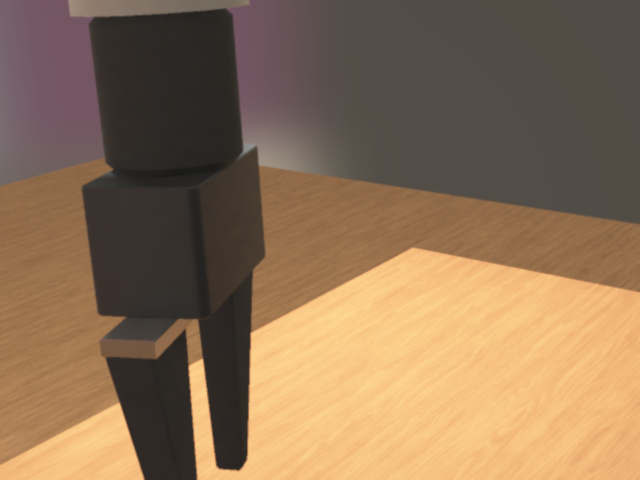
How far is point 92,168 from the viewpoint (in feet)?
19.63

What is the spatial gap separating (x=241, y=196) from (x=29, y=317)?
3581 millimetres

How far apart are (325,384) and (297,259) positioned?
9.989 feet

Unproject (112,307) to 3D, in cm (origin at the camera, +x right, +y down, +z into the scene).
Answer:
(-6.5, 2.1, 30.1)

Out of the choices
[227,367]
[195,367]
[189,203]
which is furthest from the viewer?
[195,367]

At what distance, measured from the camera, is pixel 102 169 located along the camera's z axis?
5.95 meters

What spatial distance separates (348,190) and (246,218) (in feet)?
16.23

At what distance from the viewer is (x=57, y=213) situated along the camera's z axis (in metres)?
5.07

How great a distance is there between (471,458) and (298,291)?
2.86 m

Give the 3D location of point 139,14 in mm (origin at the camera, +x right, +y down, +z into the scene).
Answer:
(-52, -65, 278)

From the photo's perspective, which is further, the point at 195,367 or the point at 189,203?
the point at 195,367

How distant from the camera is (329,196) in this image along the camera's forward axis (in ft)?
16.95

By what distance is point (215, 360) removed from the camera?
1.191 ft

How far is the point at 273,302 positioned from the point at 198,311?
348.0 cm

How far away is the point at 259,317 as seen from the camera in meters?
3.63

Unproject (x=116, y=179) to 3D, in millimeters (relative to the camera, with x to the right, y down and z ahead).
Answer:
(-64, -19, 300)

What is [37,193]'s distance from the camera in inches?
215.19

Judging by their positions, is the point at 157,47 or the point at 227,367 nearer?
the point at 157,47

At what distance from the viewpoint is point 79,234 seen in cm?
470.2

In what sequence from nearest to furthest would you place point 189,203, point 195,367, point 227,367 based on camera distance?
point 189,203 < point 227,367 < point 195,367

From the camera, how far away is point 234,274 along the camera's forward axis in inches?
12.55

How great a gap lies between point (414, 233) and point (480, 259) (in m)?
0.46
